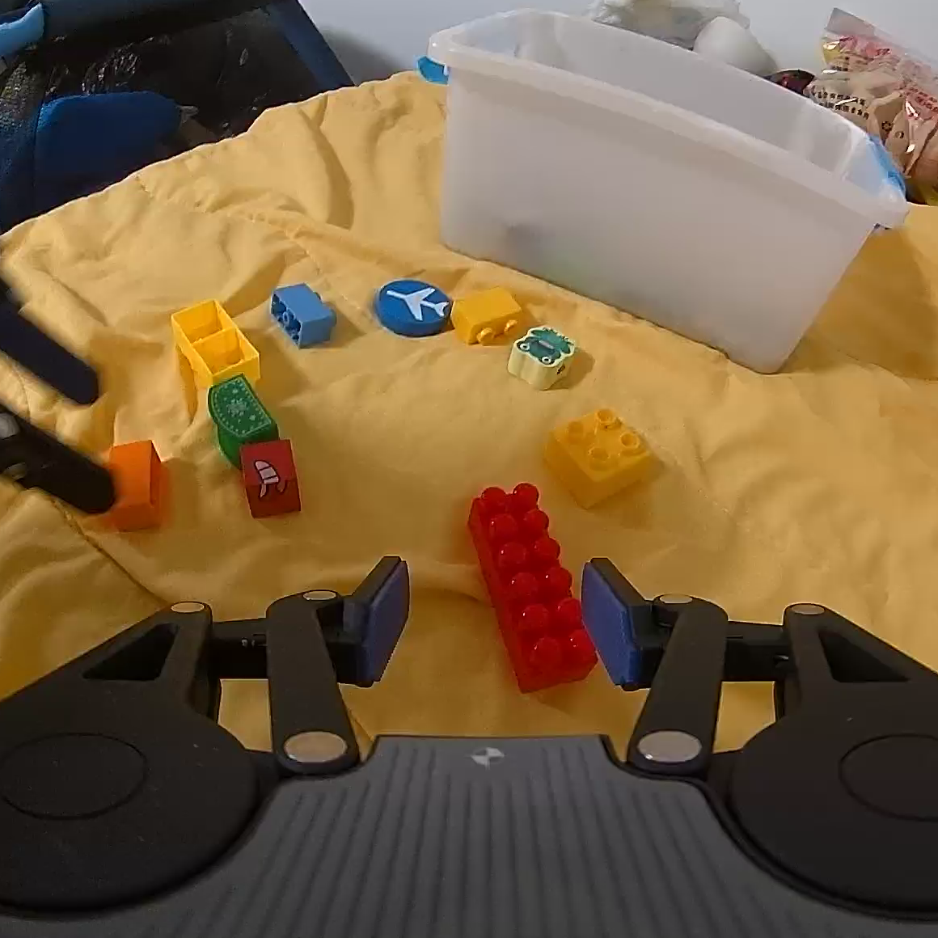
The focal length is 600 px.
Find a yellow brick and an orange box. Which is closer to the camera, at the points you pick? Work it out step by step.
Yellow brick: at (595, 454), depth: about 24.4 cm
Orange box: at (137, 468), depth: about 20.0 cm
Depths: 20.0 < 24.4
Answer: orange box
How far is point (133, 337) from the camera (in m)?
0.258
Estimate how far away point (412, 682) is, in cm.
17.9
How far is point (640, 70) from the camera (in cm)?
38.3
